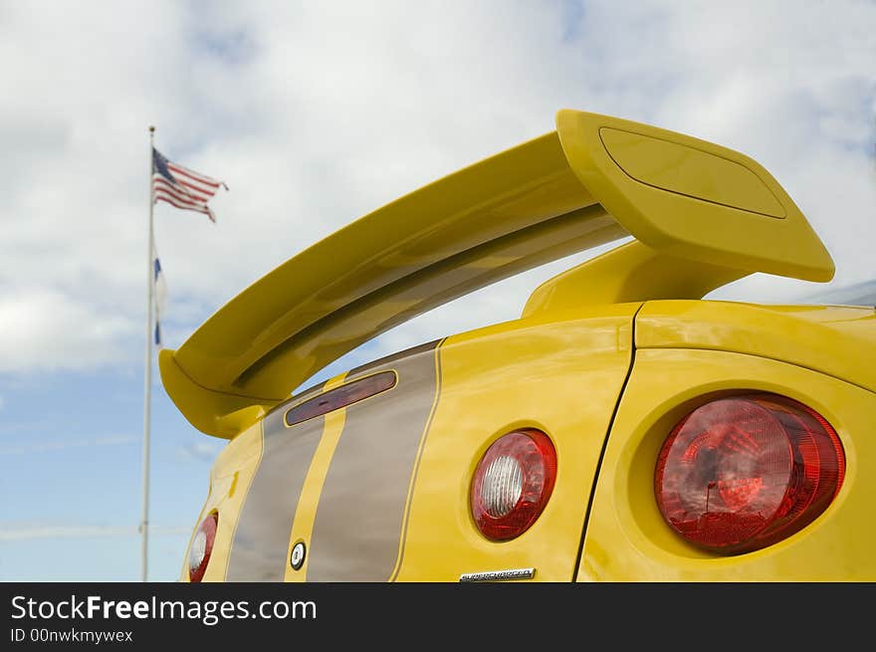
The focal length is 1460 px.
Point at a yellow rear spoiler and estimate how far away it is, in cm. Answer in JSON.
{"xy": [498, 240], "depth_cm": 194.3}
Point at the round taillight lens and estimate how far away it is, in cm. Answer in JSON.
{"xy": [748, 472], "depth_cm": 140.7}
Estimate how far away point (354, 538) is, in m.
1.651
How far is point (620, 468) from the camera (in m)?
1.459
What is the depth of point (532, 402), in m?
1.559
